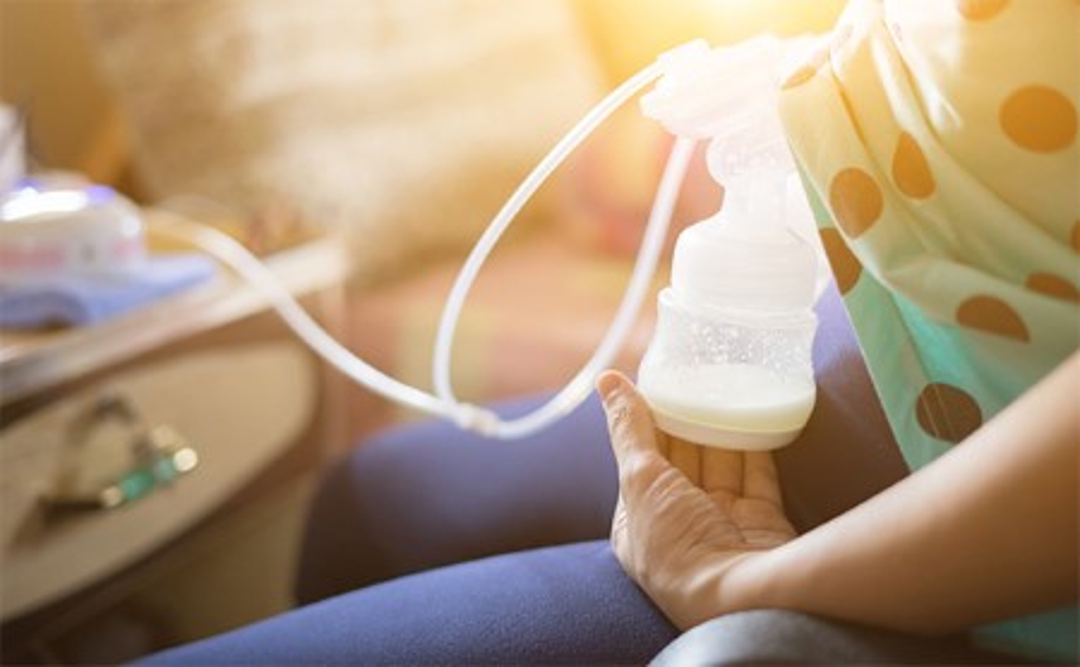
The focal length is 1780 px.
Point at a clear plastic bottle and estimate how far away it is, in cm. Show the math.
Location: (735, 289)
Endpoints: (735, 447), (759, 44)
Size in the image = sqrt((759 - 735)**2 + (447 - 44)**2) = 404 px
Actual size ~ 17.5 cm
Depth = focal length * actual size / size in the image = 1780 * 17.5 / 404 = 77.1 cm
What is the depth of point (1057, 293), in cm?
66.3
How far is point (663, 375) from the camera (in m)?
0.789
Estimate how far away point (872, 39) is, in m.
0.716
